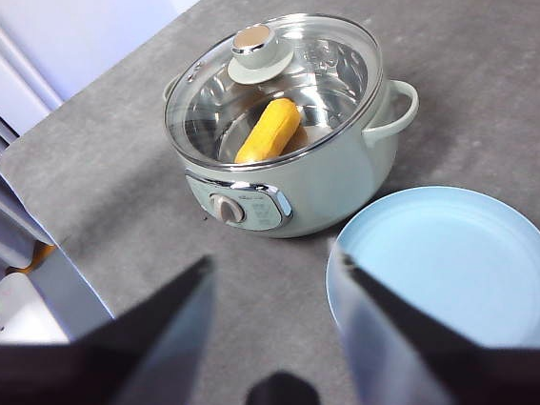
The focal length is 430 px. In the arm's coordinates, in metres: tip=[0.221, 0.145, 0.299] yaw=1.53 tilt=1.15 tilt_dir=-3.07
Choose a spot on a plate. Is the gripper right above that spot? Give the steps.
Plate: pixel (457, 253)
Going straight down, the gripper lands: below the picture
Error right in the picture ≈ 0.115 m
Error up in the picture ≈ 0.164 m
Picture right, in the arm's axes = (cos(yaw), sin(yaw)) = (cos(1.53), sin(1.53)) = (0.041, 0.999)
Picture up, in the arm's axes = (-sin(yaw), cos(yaw)) = (-0.999, 0.041)
Move = error right * picture right + error up * picture up = 0.115 * (0.041, 0.999) + 0.164 * (-0.999, 0.041) = (-0.159, 0.122) m
Target = tip + move = (0.221, 0.145) + (-0.159, 0.122) = (0.062, 0.267) m
Distance to move = sqrt((-0.159)^2 + 0.122^2) = 0.200 m
Lined up (within 0.02 m)? 0.200 >= 0.02, so no
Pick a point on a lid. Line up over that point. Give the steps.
Lid: pixel (318, 61)
Going straight down, the gripper lands: below the picture
Error right in the picture ≈ 0.012 m
Error up in the picture ≈ 0.391 m
Picture right, in the arm's axes = (cos(yaw), sin(yaw)) = (cos(1.53), sin(1.53)) = (0.041, 0.999)
Picture up, in the arm's axes = (-sin(yaw), cos(yaw)) = (-0.999, 0.041)
Move = error right * picture right + error up * picture up = 0.012 * (0.041, 0.999) + 0.391 * (-0.999, 0.041) = (-0.390, 0.028) m
Target = tip + move = (0.221, 0.145) + (-0.390, 0.028) = (-0.169, 0.173) m
Distance to move = sqrt((-0.390)^2 + 0.028^2) = 0.391 m
Lined up already (within 0.02 m)? 0.391 >= 0.02, so no
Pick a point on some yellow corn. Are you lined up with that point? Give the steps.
Yellow corn: pixel (278, 123)
Going straight down, the gripper lands: below the picture
Error right in the picture ≈ -0.043 m
Error up in the picture ≈ 0.316 m
Picture right, in the arm's axes = (cos(yaw), sin(yaw)) = (cos(1.53), sin(1.53)) = (0.041, 0.999)
Picture up, in the arm's axes = (-sin(yaw), cos(yaw)) = (-0.999, 0.041)
Move = error right * picture right + error up * picture up = -0.043 * (0.041, 0.999) + 0.316 * (-0.999, 0.041) = (-0.317, -0.030) m
Target = tip + move = (0.221, 0.145) + (-0.317, -0.030) = (-0.096, 0.115) m
Distance to move = sqrt((-0.317)^2 + (-0.030)^2) = 0.318 m
Lined up (within 0.02 m)? 0.318 >= 0.02, so no
